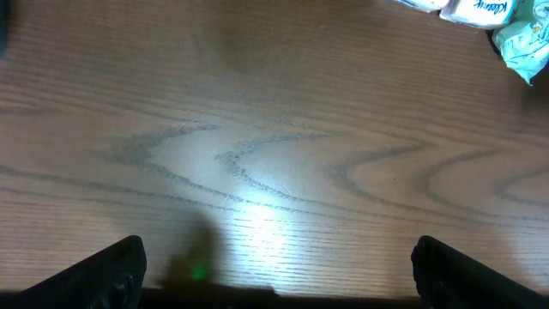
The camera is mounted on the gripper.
sideways alignment to the teal packet at (521, 39):
Right: 21.9 centimeters.
Vertical direction from the gripper axis to the teal packet at (521, 39) in wrist view:
Up.
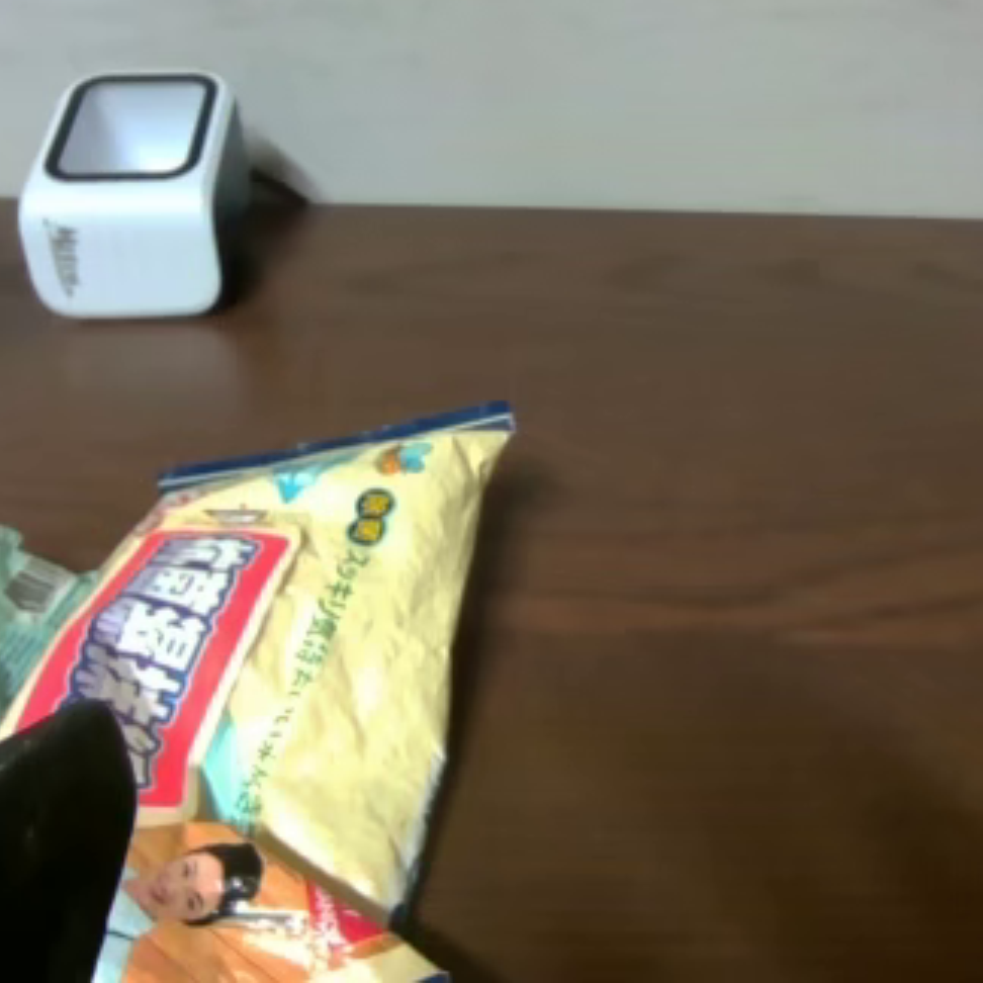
sideways alignment to the barcode:
Left: 17.5 centimeters.
